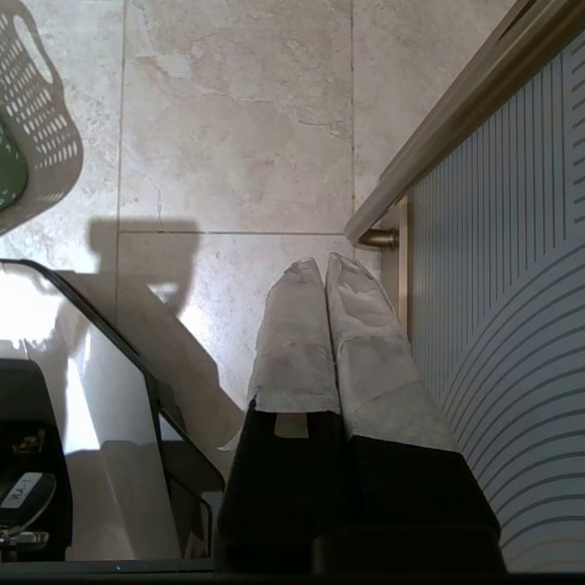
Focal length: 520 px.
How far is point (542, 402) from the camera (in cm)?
32.9
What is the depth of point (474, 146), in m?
0.45
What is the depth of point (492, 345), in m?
0.40
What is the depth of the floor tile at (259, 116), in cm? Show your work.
True size ~ 32.2 cm
Endpoints: (123, 116), (350, 116)
Size in the image = 350 - 123 = 227 px
Distance = focal length * true size / size in the image = 520 * 32.2 / 227 = 73.8 cm
